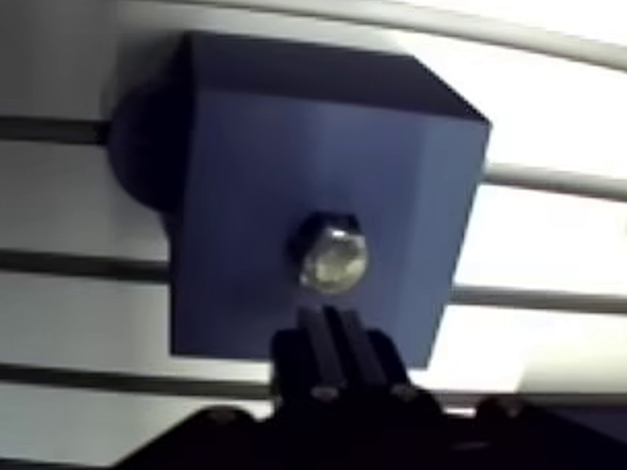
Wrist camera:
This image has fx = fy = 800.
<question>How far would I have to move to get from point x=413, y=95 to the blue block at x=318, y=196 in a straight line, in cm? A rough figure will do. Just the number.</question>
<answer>4</answer>
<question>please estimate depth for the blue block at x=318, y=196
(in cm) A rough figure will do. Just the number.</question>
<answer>19</answer>
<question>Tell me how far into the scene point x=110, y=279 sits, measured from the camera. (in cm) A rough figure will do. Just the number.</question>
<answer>27</answer>
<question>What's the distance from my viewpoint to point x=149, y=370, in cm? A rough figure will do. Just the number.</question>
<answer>29</answer>
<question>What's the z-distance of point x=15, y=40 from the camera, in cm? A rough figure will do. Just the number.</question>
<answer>23</answer>
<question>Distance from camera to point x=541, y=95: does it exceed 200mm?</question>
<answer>Yes.</answer>
